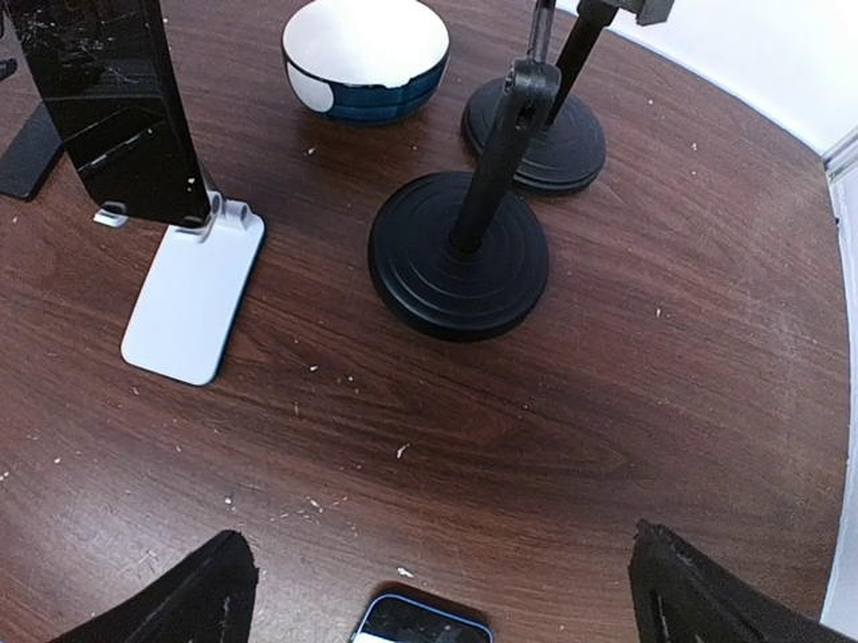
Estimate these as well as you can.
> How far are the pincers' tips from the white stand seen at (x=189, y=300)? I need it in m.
0.22
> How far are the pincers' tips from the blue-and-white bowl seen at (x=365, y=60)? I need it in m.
0.28
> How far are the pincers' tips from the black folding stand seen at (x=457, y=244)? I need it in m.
0.19
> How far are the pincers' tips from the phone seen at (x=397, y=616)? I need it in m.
0.15
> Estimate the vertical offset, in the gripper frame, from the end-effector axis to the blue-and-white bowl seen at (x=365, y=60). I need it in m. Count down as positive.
-0.13
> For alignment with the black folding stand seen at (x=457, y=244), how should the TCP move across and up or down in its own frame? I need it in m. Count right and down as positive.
0.01, -0.02
